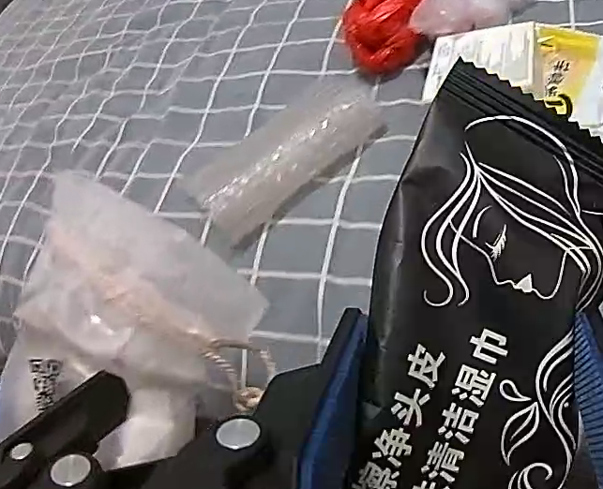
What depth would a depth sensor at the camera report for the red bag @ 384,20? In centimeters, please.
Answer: Estimated at 38.9 centimetres.
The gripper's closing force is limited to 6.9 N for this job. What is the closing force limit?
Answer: 6.9 N
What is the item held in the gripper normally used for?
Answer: It holds wet wipes for cleaning the scalp.
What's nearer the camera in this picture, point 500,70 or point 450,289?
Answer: It's point 450,289.
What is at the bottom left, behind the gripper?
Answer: It is a translucent white drawstring pouch with something inside.
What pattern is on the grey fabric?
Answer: It has a grid of white lines.
